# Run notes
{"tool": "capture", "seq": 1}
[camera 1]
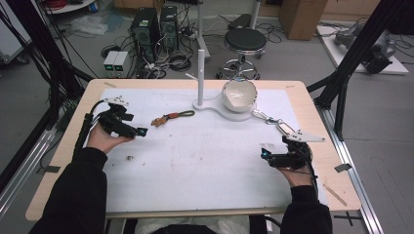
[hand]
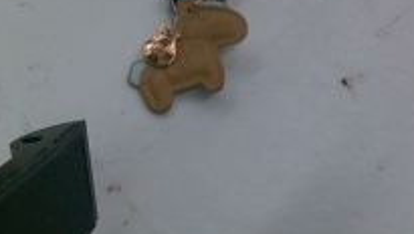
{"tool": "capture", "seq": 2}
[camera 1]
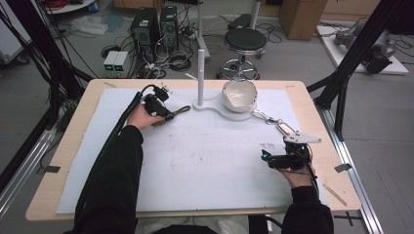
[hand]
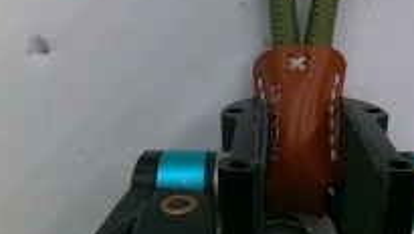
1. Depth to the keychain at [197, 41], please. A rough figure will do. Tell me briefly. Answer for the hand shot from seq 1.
The depth is 20 cm.
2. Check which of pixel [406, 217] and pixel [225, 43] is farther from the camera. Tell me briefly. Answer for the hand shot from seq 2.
The more distant is pixel [225, 43].
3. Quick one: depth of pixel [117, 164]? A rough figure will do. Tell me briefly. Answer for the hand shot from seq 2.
I'd estimate 11 cm.
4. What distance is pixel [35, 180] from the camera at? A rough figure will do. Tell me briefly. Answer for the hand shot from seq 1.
It's 8 cm away.
